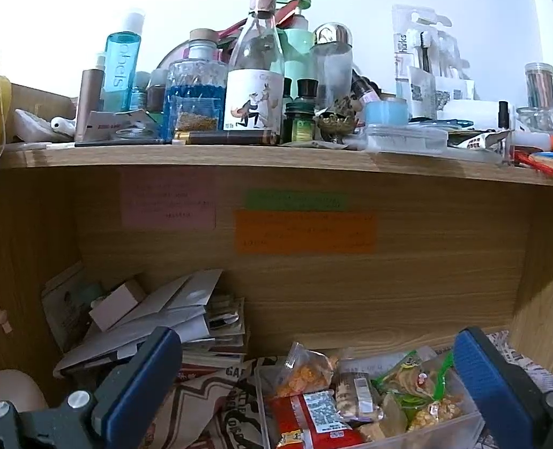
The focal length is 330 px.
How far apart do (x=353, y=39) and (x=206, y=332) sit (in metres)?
0.446

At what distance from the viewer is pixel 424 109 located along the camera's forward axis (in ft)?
1.214

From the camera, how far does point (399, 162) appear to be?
23.8cm

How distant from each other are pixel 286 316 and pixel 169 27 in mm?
483

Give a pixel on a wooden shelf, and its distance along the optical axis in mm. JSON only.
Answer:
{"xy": [297, 162], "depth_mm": 238}

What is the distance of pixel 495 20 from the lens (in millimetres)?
417

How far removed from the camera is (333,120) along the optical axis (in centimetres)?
28.2

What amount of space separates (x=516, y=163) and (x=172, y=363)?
34.0 centimetres

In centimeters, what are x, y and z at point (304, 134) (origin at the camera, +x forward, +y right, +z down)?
(28.4, 2.3, -8.0)

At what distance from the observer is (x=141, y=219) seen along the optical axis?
18.01 inches

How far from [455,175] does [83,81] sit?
348mm

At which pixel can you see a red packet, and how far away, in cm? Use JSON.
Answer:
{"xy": [312, 425], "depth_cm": 28.9}

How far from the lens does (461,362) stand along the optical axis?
0.292 feet

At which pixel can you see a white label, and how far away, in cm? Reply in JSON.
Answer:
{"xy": [252, 100], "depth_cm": 25.7}

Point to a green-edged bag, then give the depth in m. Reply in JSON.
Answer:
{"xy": [413, 383], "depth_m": 0.336}

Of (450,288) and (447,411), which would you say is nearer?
(447,411)

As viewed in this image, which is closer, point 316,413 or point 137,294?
point 316,413

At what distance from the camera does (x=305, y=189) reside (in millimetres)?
458

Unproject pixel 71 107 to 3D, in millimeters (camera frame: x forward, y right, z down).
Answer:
(411, -320, -179)

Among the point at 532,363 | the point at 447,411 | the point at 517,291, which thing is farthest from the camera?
the point at 517,291

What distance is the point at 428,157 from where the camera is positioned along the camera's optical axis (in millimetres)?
239
